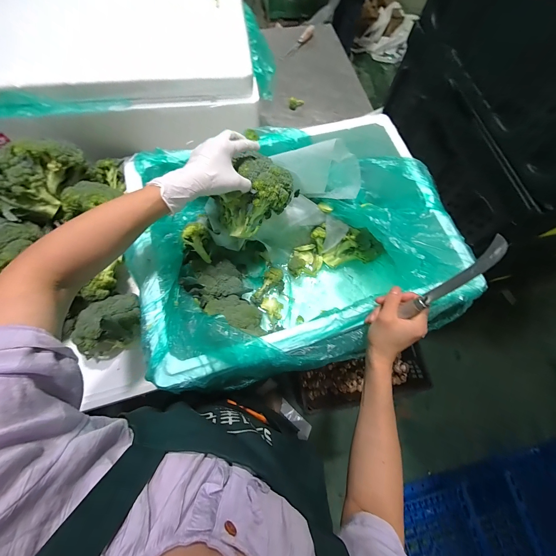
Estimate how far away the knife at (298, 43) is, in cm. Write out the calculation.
Opposite edges: (311, 24), (281, 60)
Actual size parallel to the image plane ≈ 17.5 cm
Size in the image = √((311 − 281)² + (60 − 24)²) = 47 px
Focal length ≈ 260 px
Depth = focal length × actual size / size in the image = 260 × 17.5 / 47 = 96.8 cm
